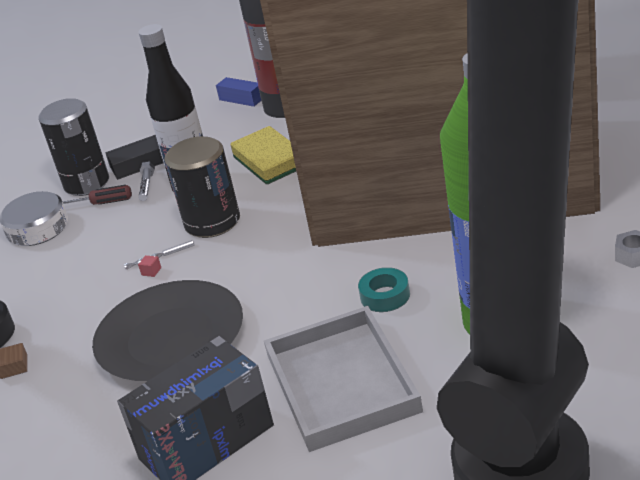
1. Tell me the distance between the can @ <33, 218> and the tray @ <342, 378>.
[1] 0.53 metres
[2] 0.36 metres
1
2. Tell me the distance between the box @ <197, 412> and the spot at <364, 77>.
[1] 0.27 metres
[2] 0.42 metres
2
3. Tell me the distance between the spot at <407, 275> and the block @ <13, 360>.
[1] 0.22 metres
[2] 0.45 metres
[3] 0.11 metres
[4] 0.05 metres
2
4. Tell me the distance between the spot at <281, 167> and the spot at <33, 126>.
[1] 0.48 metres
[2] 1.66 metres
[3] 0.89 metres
1
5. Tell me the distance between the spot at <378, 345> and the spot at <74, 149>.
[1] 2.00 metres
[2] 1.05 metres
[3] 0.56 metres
3
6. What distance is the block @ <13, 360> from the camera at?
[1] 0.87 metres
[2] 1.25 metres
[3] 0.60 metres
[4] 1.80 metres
2
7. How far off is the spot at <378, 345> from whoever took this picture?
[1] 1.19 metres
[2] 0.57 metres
1
